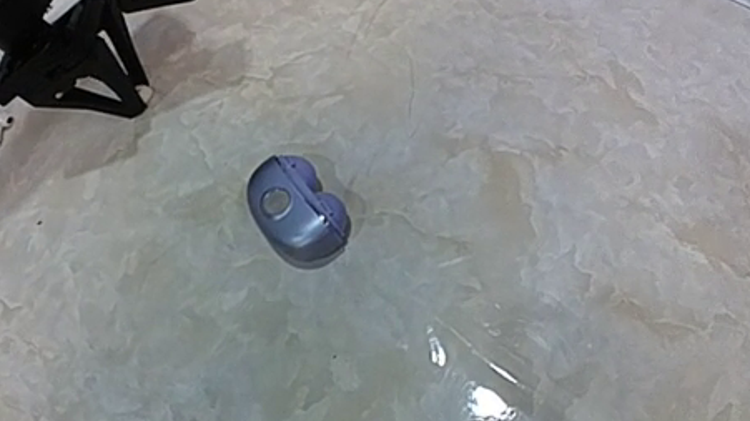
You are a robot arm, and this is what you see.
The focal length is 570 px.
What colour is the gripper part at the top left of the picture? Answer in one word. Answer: Black
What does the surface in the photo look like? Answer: It is a pale, slightly glossy surface with a mottled, stone-like pattern.
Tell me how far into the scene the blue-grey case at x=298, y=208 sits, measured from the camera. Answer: 28.3 cm
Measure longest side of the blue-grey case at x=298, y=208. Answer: 6.2 cm
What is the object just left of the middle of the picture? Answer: It is a small, shiny blue-grey case with a rounded shape and a circle on its side.
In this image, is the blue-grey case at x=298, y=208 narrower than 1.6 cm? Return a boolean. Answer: False
